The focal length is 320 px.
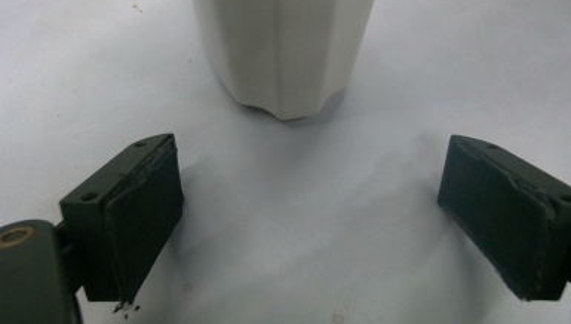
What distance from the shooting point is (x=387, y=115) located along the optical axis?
0.115 m

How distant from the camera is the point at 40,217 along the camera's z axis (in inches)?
3.91

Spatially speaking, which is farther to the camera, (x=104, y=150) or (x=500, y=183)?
(x=104, y=150)

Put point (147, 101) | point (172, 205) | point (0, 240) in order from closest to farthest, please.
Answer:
1. point (0, 240)
2. point (172, 205)
3. point (147, 101)

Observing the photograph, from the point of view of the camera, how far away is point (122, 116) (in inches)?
4.47

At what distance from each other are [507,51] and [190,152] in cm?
13.0

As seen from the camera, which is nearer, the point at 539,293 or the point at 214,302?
the point at 539,293

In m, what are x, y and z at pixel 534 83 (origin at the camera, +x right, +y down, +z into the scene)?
(0.096, -0.030, 0.121)

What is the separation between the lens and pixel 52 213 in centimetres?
10.0

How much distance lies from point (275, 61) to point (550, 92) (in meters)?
0.109

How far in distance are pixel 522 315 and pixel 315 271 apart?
0.060 metres

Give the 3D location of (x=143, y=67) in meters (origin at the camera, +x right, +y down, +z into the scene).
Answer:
(-0.054, -0.036, 0.122)

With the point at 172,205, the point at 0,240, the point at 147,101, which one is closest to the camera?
the point at 0,240

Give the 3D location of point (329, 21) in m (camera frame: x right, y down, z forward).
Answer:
(0.011, -0.034, 0.076)

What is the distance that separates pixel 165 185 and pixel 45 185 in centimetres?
5.1

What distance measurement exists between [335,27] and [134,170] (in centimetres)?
5.8

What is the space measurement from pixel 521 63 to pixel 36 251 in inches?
6.41

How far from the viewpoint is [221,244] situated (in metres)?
0.097

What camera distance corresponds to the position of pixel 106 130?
111 mm

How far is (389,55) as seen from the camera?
0.412 ft

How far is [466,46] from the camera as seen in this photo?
0.420 feet

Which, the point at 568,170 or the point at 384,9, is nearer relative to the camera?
the point at 568,170

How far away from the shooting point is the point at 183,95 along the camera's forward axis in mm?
117
